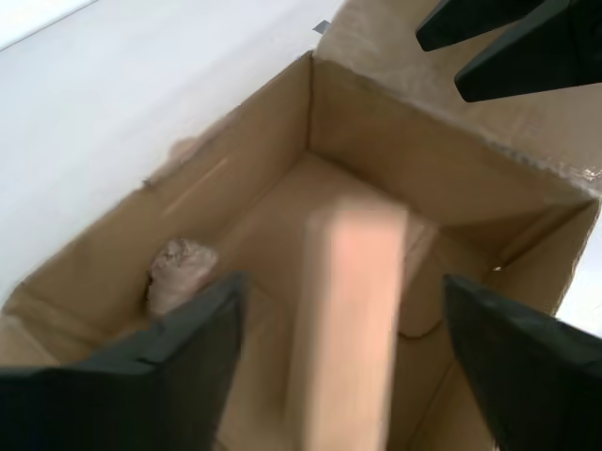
Who is nearer to the camera, the spot at pixel <116, 384> or the spot at pixel <30, 252>?
Answer:
spot at pixel <116, 384>
From the camera's point of view, is the spot at pixel <65, 84> more than 7 inches away? (yes/no)
Answer:
Yes.
Would the spot at pixel <446, 347> be farther from the viewpoint than the spot at pixel <473, 298>? (yes/no)
Answer:
Yes.
Checking: how far is the spot at pixel <446, 347> from the spot at pixel <65, 84>, in inches? Number only.
Answer:
17.0
Can you tell me which is farther away, the spot at pixel <128, 269> or the spot at pixel <549, 405>?
Answer:
spot at pixel <128, 269>
How far apart are the spot at pixel <30, 252> and the spot at pixel <128, 269> in real space, point to point, in inches? Number only.
Answer:
5.2
Straight-line distance, the spot at pixel <549, 405> to the spot at pixel <473, 298>, in inches? Number only.
Answer:
1.1
